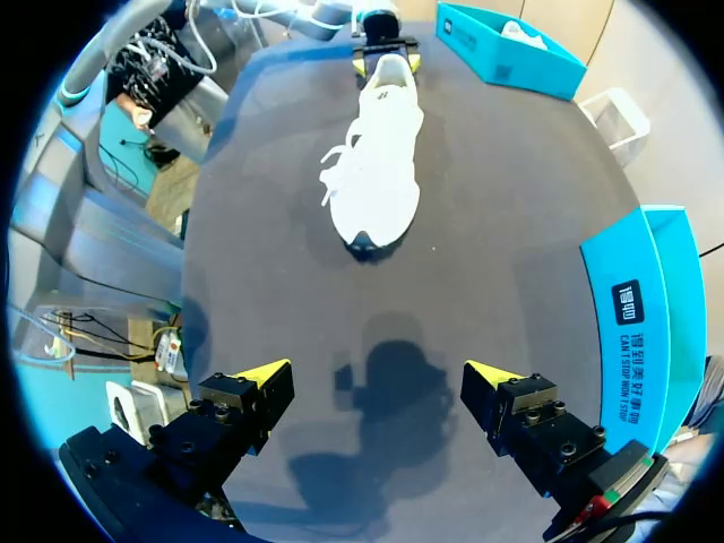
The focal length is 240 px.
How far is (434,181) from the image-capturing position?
30.6 cm

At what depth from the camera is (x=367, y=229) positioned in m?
0.25

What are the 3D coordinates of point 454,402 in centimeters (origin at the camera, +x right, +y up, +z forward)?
(8.9, -14.5, 24.3)

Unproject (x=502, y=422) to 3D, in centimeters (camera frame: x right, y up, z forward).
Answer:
(4.5, -5.3, 6.7)

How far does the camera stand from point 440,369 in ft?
0.83

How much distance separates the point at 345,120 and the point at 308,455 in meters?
0.52

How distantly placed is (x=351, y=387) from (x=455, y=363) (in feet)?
0.41

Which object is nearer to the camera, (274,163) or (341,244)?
(341,244)

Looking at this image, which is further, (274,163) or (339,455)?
(274,163)

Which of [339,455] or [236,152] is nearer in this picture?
[339,455]

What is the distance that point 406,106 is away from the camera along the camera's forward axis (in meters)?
0.25

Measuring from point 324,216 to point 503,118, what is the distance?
0.39 metres

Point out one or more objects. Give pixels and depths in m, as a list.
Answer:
- shoe (379, 170): 0.250 m

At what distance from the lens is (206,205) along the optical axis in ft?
1.08

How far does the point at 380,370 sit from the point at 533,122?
53.0 cm

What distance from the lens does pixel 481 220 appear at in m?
0.29

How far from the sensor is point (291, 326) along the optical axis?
275 millimetres

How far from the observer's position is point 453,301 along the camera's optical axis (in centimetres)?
26.9
